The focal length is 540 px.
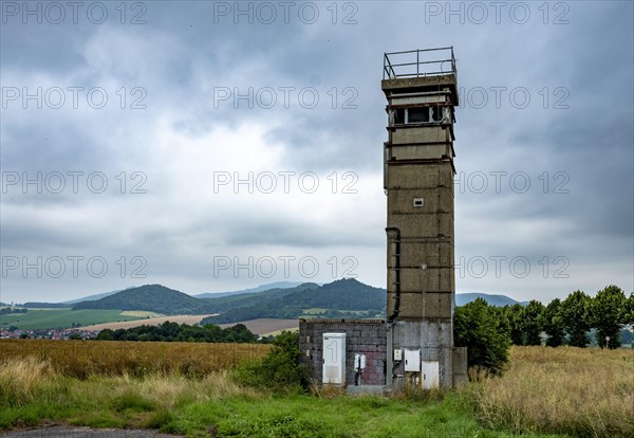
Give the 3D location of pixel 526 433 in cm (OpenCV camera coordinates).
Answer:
(516, 527, 1320)

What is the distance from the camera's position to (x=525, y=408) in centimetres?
1389

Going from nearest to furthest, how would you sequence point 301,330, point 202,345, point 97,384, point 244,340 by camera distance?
point 97,384, point 301,330, point 202,345, point 244,340

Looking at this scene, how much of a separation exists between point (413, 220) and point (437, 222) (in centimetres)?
99

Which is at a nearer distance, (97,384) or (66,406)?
(66,406)

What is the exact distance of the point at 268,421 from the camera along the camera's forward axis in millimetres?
13625

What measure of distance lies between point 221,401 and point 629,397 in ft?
37.4

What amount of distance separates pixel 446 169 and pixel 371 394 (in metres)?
9.55

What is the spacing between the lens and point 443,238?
71.6ft

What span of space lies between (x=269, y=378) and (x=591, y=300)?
155ft

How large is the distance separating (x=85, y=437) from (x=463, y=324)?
15.6 m

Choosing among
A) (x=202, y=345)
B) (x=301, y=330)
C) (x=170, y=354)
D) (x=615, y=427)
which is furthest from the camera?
(x=202, y=345)

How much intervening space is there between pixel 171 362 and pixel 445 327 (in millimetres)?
13175

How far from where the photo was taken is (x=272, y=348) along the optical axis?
22.5m

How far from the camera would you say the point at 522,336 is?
203 ft

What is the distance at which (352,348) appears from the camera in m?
21.6

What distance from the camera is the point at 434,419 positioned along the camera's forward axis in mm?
15047

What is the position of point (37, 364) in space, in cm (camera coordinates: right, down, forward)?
(-1024, 533, 1966)

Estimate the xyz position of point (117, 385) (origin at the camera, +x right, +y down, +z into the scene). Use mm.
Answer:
(-7121, 5950, 19172)

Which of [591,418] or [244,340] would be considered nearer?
[591,418]

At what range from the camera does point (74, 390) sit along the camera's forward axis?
16891mm

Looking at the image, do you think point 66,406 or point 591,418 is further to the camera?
point 66,406

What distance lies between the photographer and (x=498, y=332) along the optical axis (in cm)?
2458
